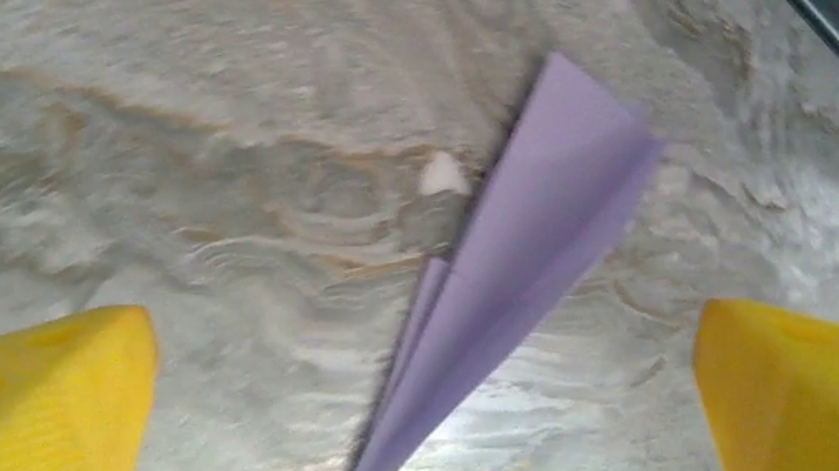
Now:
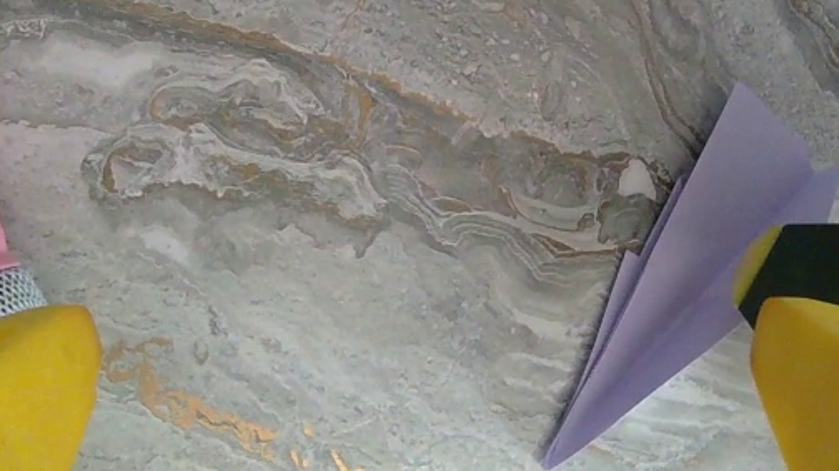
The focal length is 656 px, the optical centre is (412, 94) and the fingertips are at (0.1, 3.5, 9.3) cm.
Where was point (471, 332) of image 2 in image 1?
[237, 380]
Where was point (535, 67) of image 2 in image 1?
[306, 56]
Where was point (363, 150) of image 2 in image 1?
[70, 184]
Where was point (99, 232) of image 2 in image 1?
out of view
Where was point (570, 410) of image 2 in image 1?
[368, 445]
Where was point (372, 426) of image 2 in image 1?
out of view
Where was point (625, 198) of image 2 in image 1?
[429, 198]
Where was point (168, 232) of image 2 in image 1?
out of view
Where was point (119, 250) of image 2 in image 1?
out of view
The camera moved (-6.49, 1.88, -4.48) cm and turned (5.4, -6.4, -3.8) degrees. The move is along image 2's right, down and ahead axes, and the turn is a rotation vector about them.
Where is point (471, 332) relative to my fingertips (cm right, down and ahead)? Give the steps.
In image 1: (237, 380)
Lens distortion: small
Corrected for the turn = (237, 380) rotated by (-5.4, 6.4, 3.8) degrees = (287, 438)
Parallax in x = 287 − 471 = -184 px
Pixels from centre = 287 − 412 = -125 px
Depth = (focal length × move right − pixels from centre × move ahead) ÷ parallax = (656 × (-6.49) − (-125) × (-4.48)) ÷ (-184) = (-4257.44 − 560) ÷ (-184) = -4817.44 ÷ (-184) = 26.2 cm
Right of the camera = (x − centre x) × depth ÷ focal length = (471 − 412) × 26.2 ÷ 656 = 2.4 cm
Down from the camera = (y − centre y) × depth ÷ focal length = (332 − 94) × 26.2 ÷ 656 = 9.5 cm
Offset = (right, down, depth) − fingertips = (2.4, 9.5, 26.2) − (0.1, 3.5, 9.3) = (2.3, 6.0, 16.9) cm
Between the fingers? no
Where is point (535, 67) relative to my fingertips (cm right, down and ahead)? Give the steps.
In image 1: (306, 56)
Lens distortion: small
Corrected for the turn = (306, 56) rotated by (-5.4, 6.4, 3.8) degrees = (381, 114)
Parallax in x = 381 − 535 = -154 px
Pixels from centre = 381 − 412 = -31 px
Depth = (focal length × move right − pixels from centre × move ahead) ÷ parallax = (656 × (-6.49) − (-31) × (-4.48)) ÷ (-154) = (-4257.44 − 138.88) ÷ (-154) = -4396.32 ÷ (-154) = 28.5 cm
Right of the camera = (x − centre x) × depth ÷ focal length = (535 − 412) × 28.5 ÷ 656 = 5.3 cm
Down from the camera = (y − centre y) × depth ÷ focal length = (67 − 94) × 28.5 ÷ 656 = -1.2 cm
Offset = (right, down, depth) − fingertips = (5.3, -1.2, 28.5) − (0.1, 3.5, 9.3) = (5.2, -4.7, 19.2) cm
Between the fingers? no
